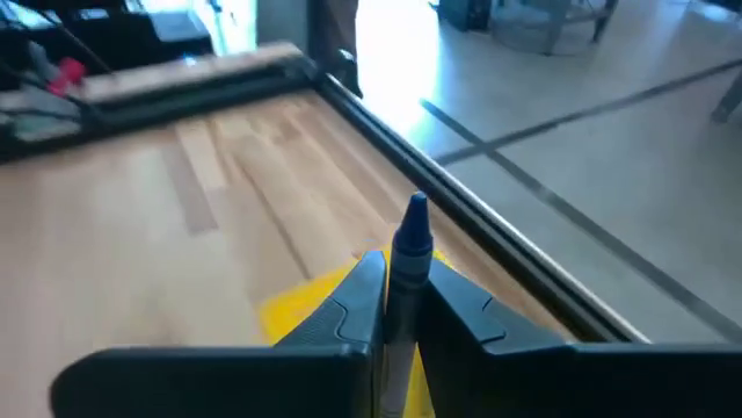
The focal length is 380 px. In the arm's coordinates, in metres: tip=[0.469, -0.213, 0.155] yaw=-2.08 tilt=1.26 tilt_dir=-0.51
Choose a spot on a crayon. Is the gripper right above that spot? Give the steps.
Crayon: at (414, 233)
Where the gripper would land: below the image
Gap right in the image ≈ 0.000 m
Gap up in the image ≈ -0.014 m (as if seen from straight overhead; perspective puts the point's pixel above the landing spot)
Image right, in the arm's axes = (cos(yaw), sin(yaw)) = (cos(-2.08), sin(-2.08)) = (-0.487, -0.873)
Image up, in the arm's axes = (-sin(yaw), cos(yaw)) = (0.873, -0.487)
Move = gap right · image right + gap up · image up = 0.000 · (-0.487, -0.873) + (-0.014) · (0.873, -0.487) = (-0.012, 0.007) m
Goal = tip + move = (0.469, -0.213) + (-0.012, 0.007) = (0.457, -0.206) m
Distance to move = √((-0.012)² + 0.007²) = 0.014 m
Lined up (within 0.02 m)? 0.014 < 0.02, so yes
